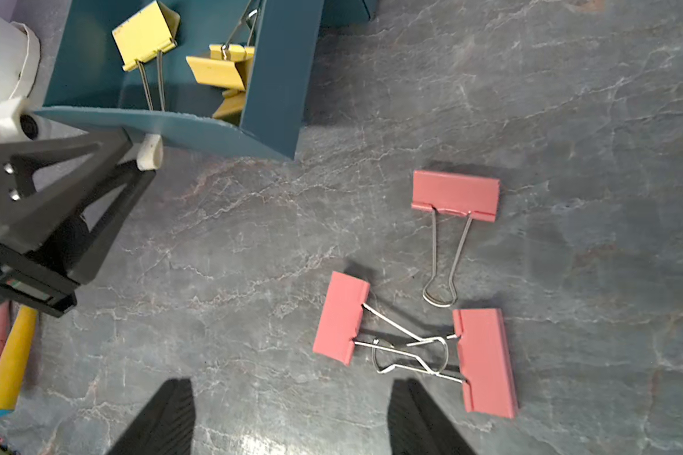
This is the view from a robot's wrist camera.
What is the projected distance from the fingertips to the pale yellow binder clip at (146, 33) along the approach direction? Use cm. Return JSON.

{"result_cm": 25.4}

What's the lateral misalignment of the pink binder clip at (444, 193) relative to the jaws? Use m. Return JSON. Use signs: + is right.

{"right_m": 0.099}

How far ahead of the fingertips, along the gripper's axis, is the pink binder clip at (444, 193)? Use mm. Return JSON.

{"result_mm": 160}

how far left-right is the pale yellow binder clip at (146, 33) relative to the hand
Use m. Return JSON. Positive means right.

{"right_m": -0.111}

